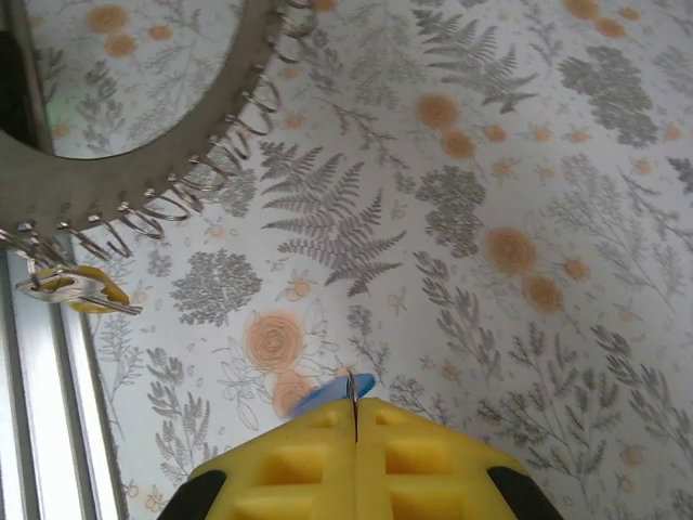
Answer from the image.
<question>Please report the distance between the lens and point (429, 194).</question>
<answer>About 0.351 meters.</answer>
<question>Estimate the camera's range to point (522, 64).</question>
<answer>About 0.420 meters.</answer>
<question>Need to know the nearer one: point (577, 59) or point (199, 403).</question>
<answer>Point (199, 403).</answer>
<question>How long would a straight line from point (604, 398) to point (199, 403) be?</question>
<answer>About 0.277 meters.</answer>
